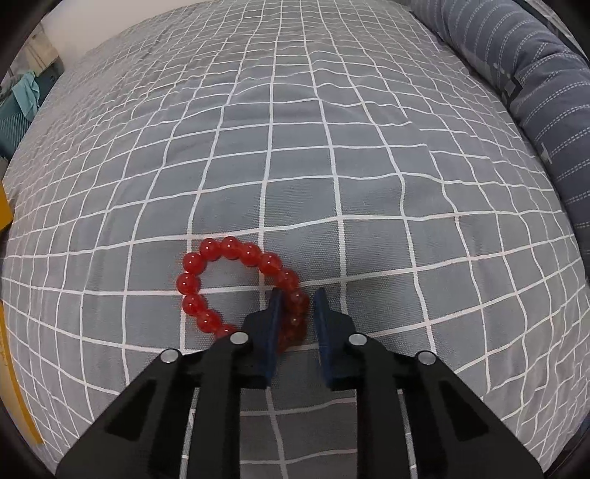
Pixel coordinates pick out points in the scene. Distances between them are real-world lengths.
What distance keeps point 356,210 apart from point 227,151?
4.56 inches

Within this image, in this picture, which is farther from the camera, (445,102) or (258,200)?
(445,102)

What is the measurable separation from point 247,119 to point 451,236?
20.5 cm

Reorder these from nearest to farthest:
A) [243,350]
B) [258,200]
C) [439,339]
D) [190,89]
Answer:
[243,350] < [439,339] < [258,200] < [190,89]

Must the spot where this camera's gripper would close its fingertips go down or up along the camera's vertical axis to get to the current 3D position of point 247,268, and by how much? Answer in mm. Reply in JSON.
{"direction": "up", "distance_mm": 20}

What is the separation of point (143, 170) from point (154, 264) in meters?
0.10

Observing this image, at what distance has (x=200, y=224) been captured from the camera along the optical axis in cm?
14.3

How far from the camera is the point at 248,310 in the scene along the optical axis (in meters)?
0.12

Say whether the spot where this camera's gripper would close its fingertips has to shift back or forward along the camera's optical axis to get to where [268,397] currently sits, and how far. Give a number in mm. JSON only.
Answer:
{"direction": "back", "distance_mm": 27}

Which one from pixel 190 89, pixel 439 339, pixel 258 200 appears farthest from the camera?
pixel 190 89

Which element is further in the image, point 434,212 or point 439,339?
point 434,212

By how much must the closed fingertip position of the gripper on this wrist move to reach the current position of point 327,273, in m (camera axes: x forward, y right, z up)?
(0.001, 0.014, 0.017)

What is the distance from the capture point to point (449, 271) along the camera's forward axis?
13.2 centimetres

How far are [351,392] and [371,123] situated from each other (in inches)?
8.75

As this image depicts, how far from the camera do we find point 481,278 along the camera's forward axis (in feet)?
0.42

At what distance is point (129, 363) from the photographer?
101 millimetres

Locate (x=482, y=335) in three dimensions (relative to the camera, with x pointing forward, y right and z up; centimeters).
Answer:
(11.0, 12.6, -6.6)

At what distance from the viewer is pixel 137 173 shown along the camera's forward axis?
16.6cm

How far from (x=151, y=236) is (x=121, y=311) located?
0.06 meters

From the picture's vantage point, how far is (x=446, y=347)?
4.32 inches

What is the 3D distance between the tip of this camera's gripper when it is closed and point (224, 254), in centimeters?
5.5

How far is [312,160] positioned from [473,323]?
0.559 ft

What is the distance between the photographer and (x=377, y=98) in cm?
21.5

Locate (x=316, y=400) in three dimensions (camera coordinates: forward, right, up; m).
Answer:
(0.102, 0.009, -0.088)

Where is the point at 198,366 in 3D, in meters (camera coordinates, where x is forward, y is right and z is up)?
(0.067, -0.037, -0.046)

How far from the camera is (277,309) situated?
10.0cm

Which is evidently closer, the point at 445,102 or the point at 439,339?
the point at 439,339
